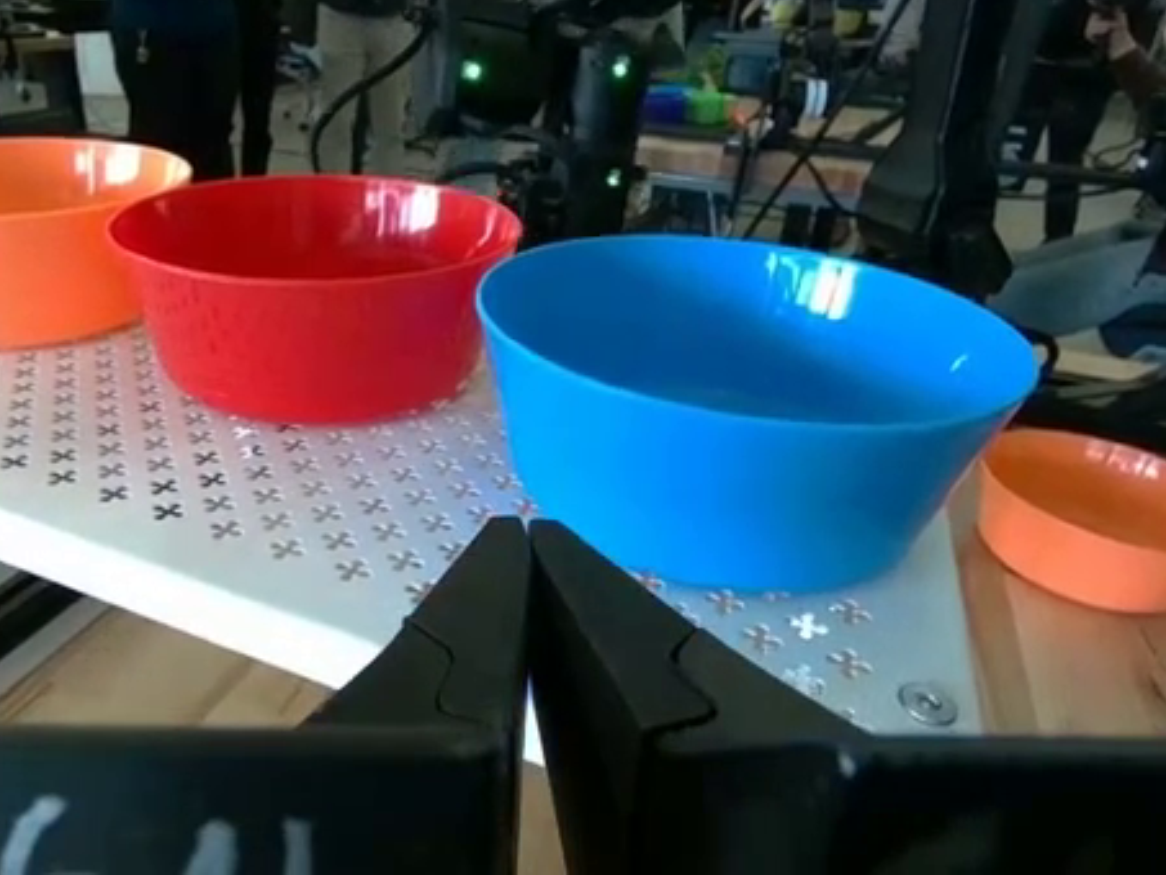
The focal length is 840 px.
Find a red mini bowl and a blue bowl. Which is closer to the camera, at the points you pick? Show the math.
Red mini bowl: at (348, 304), depth ≈ 21.5 cm
Blue bowl: at (760, 395), depth ≈ 24.6 cm
Depths: 21.5 < 24.6
Answer: red mini bowl
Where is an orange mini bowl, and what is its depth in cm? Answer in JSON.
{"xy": [1133, 564], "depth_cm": 40.6}
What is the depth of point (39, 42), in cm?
328.8
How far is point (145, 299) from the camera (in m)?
0.228
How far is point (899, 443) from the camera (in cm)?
14.8
